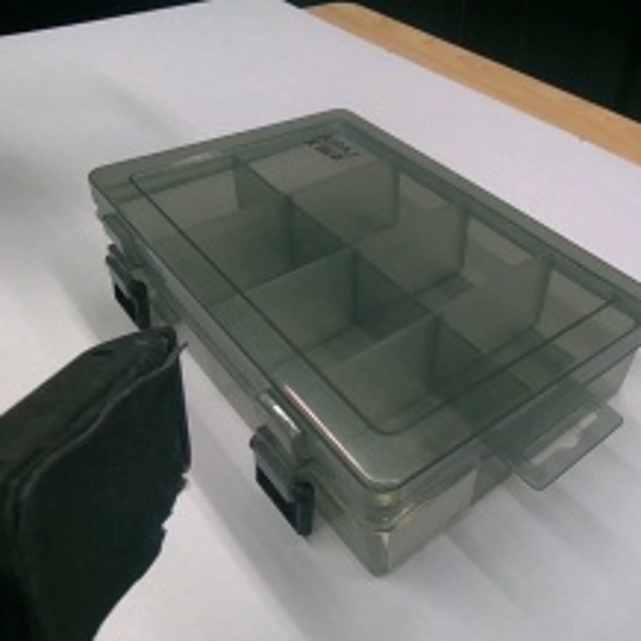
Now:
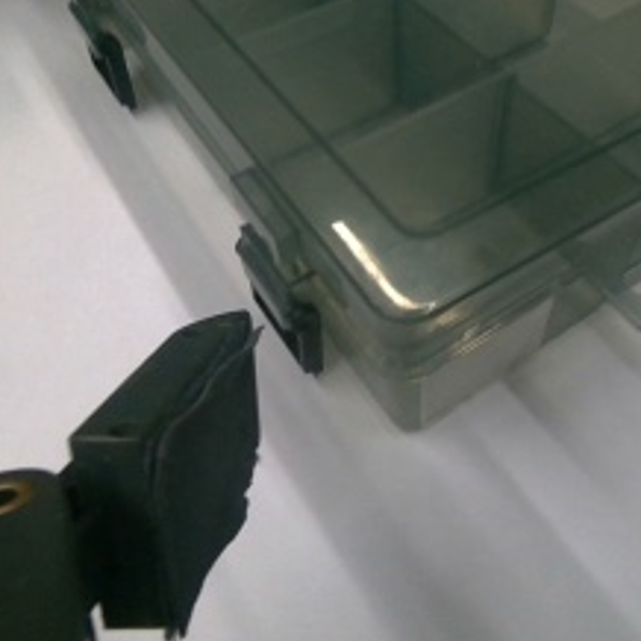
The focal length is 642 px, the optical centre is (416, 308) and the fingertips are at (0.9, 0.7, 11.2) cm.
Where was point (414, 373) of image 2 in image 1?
[383, 527]
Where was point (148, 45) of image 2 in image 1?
[173, 289]
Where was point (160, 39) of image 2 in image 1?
[187, 288]
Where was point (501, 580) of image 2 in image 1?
out of view
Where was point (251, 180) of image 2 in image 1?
[269, 397]
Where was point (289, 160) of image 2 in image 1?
[294, 382]
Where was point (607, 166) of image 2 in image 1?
[508, 378]
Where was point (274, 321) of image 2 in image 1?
[279, 497]
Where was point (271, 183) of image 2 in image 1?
[284, 399]
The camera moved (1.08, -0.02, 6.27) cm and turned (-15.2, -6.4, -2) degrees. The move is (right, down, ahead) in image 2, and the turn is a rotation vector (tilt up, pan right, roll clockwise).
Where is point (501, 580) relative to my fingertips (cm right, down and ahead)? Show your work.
In image 1: out of view, so can't triangulate
Estimated depth ≈ 12.6 cm
Right of the camera = (x - centre x) · depth / focal length = (501 - 416) · 12.6 / 642 = 1.7 cm
Down from the camera = (y - centre y) · depth / focal length = (580 - 308) · 12.6 / 642 = 5.3 cm
From the fingertips = (right, down, depth) - fingertips = (1.7, 5.3, 12.6) - (0.9, 0.7, 11.2) = (0.8, 4.6, 1.4) cm
Would closing now pinch that exact spot? no
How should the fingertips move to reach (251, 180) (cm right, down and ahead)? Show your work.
In image 1: (269, 397)
Lens distortion: small
With the camera's turn undone = (269, 397) rotated by (15.2, 6.4, 2) degrees = (343, 222)
Shift in x = 343 - 251 = 92 px
Pixels from centre = 343 - 416 = -73 px
Depth = (focal length · move right - pixels from centre · move ahead) / shift = (642 · 1.08 - (-73) · 6.27) / 92 = (693.36 - (-457.71)) / 92 = 1151.07 / 92 = 12.5 cm
Right of the camera = (x - centre x) · depth / focal length = (251 - 416) · 12.5 / 642 = -3.2 cm
Down from the camera = (y - centre y) · depth / focal length = (180 - 308) · 12.5 / 642 = -2.5 cm
From the fingertips = (right, down, depth) - fingertips = (-3.2, -2.5, 12.5) - (0.9, 0.7, 11.2) = (-4.1, -3.2, 1.3) cm
Would closing now pinch that exact spot? no
